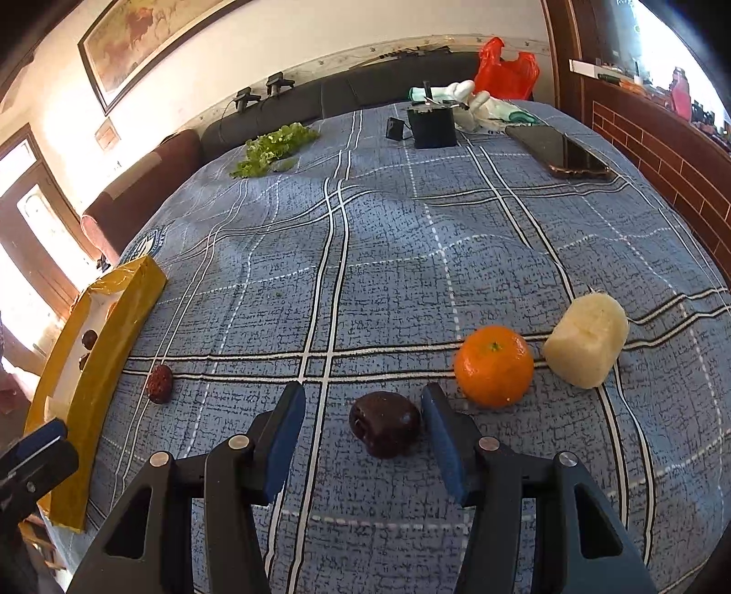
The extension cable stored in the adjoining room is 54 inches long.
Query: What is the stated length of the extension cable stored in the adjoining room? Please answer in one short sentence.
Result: The extension cable is 54 inches long.
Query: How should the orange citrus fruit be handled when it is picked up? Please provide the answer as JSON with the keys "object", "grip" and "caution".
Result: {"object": "orange citrus fruit", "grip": "close the jaws gently around its sides", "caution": "avoid squeezing hard, as the fruit may bruise, and prevent it from rolling away"}
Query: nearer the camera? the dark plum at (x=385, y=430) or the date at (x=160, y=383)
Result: dark plum
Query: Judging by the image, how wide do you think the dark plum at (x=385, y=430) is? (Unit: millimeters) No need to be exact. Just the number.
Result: 26
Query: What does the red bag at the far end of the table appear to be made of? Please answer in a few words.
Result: Thin plastic
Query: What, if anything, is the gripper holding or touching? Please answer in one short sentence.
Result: The gripper's open jaws are positioned around a dark, round fruit, which does not appear to be firmly grasped.
